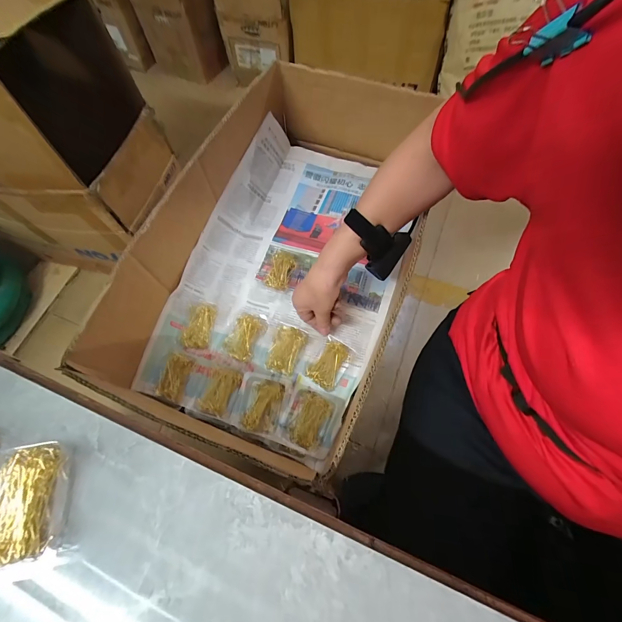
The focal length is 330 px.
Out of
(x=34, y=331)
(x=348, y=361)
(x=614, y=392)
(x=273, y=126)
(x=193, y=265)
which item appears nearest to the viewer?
(x=614, y=392)

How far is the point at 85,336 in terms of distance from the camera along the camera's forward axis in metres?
0.391

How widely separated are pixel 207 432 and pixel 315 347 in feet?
0.656

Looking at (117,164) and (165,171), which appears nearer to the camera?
(117,164)

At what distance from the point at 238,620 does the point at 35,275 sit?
154.6cm

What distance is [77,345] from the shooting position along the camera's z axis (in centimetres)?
38.4

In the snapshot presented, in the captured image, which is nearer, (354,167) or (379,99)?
(379,99)

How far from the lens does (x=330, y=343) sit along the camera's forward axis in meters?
0.515

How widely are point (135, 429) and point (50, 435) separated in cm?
6.5

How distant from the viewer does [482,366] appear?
38.8 cm

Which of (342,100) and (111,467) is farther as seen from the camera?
(342,100)

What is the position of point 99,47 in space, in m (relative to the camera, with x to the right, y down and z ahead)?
(-0.530, -0.661, 0.823)

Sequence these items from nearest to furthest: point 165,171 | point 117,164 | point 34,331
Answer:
1. point 117,164
2. point 165,171
3. point 34,331

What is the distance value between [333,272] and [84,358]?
1.058 ft

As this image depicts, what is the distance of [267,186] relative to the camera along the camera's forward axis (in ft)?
2.153

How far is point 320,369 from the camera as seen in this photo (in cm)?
51.0

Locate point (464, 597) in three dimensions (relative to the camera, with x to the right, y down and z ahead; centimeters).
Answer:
(9.9, 18.6, 21.3)

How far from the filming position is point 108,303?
419 millimetres

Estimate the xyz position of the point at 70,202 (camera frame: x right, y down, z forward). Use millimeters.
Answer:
(-605, -275, 827)

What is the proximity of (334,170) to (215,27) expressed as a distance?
1.722m

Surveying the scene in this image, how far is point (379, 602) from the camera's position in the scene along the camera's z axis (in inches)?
8.48

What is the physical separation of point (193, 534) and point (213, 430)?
235mm

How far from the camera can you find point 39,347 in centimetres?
117.6
